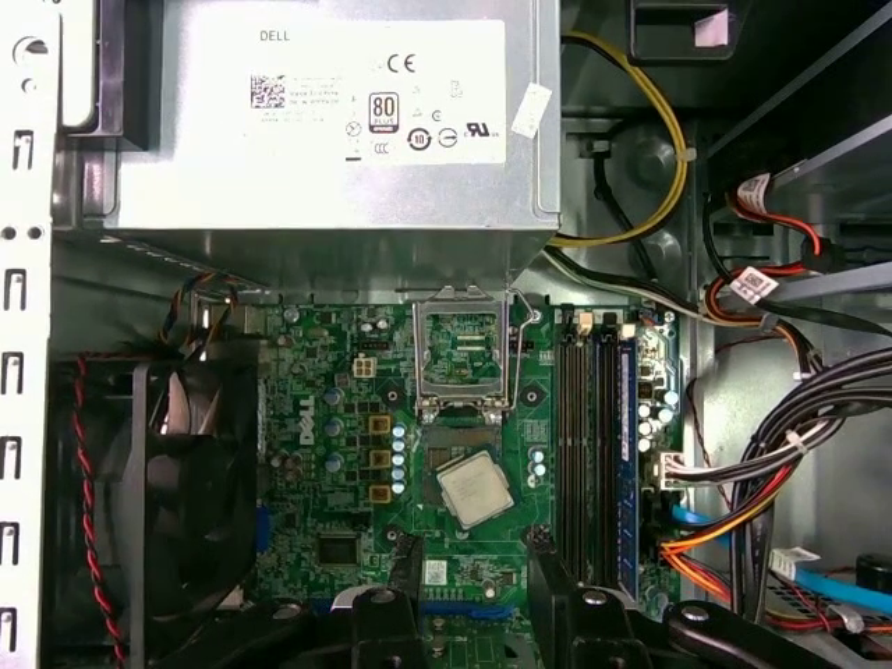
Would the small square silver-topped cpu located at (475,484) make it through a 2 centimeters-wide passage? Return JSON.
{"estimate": false}
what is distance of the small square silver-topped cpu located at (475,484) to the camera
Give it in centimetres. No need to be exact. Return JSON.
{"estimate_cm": 29}
